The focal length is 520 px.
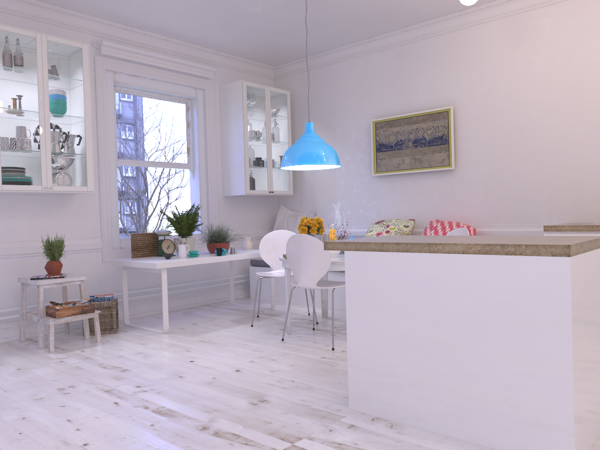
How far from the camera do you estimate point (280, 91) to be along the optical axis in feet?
21.0

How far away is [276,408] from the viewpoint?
265 centimetres

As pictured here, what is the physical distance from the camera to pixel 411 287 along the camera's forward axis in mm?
2360

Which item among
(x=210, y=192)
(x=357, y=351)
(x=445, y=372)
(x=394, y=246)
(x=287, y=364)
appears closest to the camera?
(x=445, y=372)

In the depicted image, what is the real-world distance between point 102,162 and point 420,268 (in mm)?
3768

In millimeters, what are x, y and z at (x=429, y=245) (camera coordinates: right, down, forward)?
(570, 92, 2293)

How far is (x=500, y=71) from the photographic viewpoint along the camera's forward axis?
4925 millimetres

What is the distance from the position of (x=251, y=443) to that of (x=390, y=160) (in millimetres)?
3985

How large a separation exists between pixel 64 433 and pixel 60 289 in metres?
2.61

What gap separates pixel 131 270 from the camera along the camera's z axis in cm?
478

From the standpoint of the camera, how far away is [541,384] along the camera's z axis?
200 centimetres

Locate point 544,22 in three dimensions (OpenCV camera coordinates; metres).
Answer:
(2.19, -1.81, 4.65)

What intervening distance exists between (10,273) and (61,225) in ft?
1.96

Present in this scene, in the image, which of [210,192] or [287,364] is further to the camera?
[210,192]

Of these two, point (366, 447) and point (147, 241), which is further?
point (147, 241)

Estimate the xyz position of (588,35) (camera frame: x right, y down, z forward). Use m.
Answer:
(2.46, -1.61, 4.42)

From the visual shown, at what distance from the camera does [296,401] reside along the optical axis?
274 cm

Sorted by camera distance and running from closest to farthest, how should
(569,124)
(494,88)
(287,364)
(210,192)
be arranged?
1. (287,364)
2. (569,124)
3. (494,88)
4. (210,192)

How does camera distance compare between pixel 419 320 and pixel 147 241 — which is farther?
pixel 147 241

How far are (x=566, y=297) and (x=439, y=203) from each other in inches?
138

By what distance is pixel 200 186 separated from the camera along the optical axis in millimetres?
5995

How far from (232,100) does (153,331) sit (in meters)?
2.85

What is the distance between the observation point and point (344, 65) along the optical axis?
6122mm
